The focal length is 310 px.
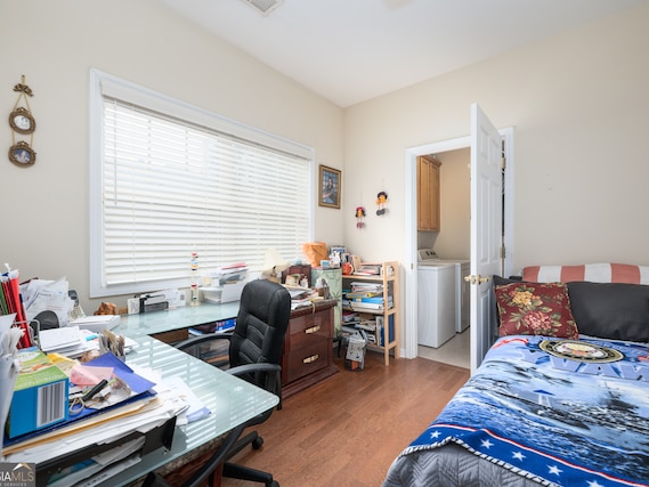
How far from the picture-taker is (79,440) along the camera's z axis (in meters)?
0.56

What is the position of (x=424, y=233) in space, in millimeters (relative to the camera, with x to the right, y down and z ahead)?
(1517, -156, 4645)

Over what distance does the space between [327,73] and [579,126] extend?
2121mm

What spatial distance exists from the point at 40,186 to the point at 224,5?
1609 millimetres

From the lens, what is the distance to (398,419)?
6.74 feet

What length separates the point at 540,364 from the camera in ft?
4.75

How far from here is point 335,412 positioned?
2.13 meters

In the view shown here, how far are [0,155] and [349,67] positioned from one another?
2542 mm

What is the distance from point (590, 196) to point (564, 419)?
6.41 ft

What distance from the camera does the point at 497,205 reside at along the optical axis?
2492 mm

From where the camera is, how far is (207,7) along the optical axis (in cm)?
212

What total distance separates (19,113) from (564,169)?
137 inches

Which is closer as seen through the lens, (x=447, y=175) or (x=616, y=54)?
(x=616, y=54)

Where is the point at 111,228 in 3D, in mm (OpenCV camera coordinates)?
(-1315, -92, 1924)

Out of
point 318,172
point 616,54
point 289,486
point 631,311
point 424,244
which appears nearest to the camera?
point 289,486

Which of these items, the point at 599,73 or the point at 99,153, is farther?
the point at 599,73

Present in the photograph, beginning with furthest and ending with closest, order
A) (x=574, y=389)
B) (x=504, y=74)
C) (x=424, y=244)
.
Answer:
1. (x=424, y=244)
2. (x=504, y=74)
3. (x=574, y=389)

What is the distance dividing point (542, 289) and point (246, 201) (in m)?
2.30

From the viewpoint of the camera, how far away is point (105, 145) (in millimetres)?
1894

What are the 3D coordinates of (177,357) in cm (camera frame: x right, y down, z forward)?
(-56, 43, 118)

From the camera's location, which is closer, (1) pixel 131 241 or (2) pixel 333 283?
(1) pixel 131 241

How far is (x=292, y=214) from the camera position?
10.3 feet

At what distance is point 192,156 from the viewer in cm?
231
